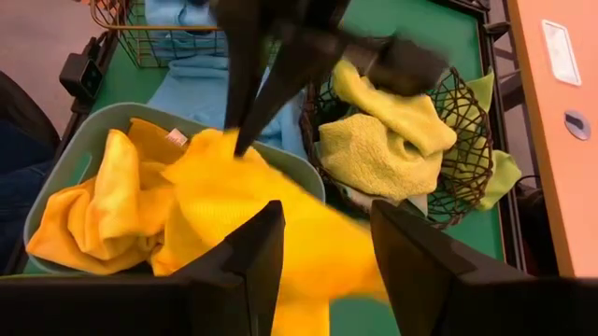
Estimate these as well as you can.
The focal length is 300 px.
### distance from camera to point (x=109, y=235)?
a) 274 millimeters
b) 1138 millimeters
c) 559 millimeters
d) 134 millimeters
a

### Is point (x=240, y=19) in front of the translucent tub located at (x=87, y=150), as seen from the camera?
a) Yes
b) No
a

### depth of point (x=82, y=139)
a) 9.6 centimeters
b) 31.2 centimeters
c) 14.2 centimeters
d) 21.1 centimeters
b

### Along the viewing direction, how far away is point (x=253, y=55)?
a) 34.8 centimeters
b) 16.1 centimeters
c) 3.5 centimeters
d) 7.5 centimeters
b

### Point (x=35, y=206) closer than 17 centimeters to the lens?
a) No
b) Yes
a

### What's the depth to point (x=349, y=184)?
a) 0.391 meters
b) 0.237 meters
a

